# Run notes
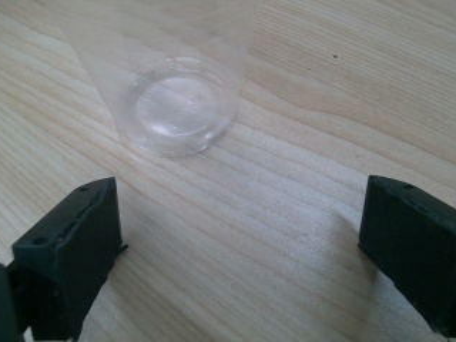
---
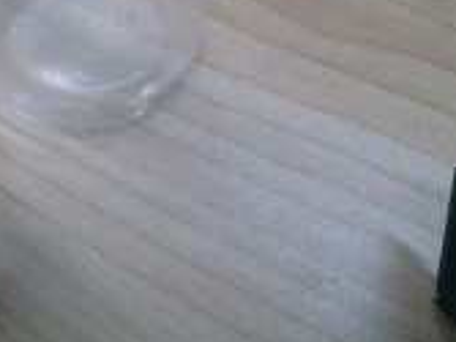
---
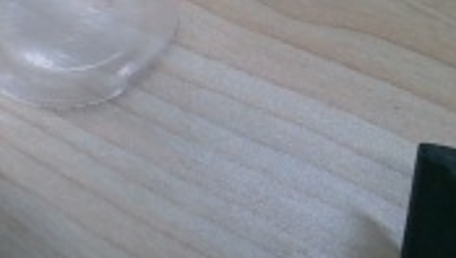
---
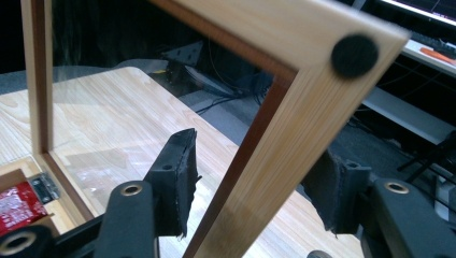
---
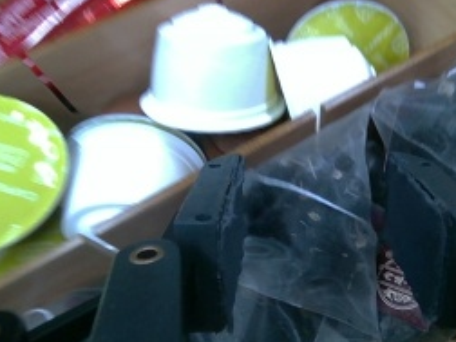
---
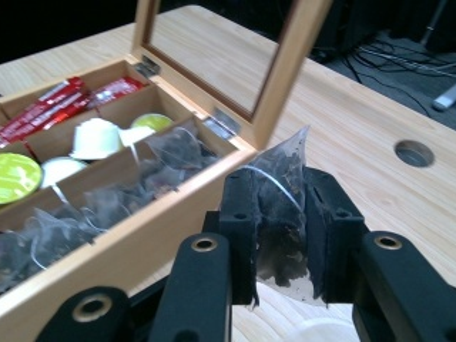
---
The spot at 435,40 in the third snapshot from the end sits 49.1 inches from the camera.
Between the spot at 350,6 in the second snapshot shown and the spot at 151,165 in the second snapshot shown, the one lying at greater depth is the spot at 350,6 in the second snapshot shown.
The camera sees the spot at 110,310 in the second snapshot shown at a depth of 3.9 inches.
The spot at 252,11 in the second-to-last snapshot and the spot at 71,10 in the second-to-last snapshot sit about 2.7 inches from each other.
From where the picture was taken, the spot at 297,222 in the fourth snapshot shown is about 14.1 inches away.
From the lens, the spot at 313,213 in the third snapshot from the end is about 14.8 inches away.
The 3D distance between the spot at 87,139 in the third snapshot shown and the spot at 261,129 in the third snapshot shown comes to 1.4 inches.
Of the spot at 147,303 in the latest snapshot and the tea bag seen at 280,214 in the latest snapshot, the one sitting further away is the tea bag seen at 280,214 in the latest snapshot.
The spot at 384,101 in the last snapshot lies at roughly 17.6 inches from the camera.
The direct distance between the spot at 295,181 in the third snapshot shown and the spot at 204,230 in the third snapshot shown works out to 0.8 inches.
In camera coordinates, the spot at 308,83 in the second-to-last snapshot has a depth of 4.9 inches.
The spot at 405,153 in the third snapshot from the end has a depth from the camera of 70.6 inches.
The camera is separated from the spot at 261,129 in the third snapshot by 4.7 inches.
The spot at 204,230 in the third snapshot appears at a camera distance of 4.1 inches.
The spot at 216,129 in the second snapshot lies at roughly 4.7 inches from the camera.
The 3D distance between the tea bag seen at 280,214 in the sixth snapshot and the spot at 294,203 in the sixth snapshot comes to 0.2 inches.
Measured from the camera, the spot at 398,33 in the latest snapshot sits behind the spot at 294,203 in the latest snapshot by 74.0 inches.
